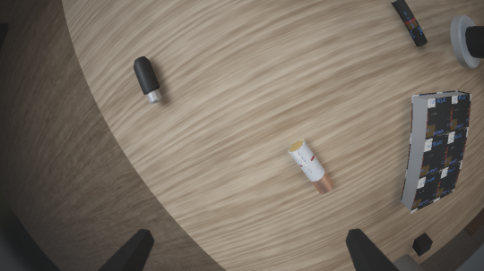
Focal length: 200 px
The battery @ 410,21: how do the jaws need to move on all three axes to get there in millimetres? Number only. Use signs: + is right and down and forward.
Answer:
(186, -159, 132)
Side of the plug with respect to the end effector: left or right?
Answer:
left
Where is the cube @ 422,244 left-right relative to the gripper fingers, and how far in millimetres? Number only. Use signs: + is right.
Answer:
359
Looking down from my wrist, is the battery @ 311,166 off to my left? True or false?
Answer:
false
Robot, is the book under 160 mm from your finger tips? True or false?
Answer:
false
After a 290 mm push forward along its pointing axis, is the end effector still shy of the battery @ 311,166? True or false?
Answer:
false
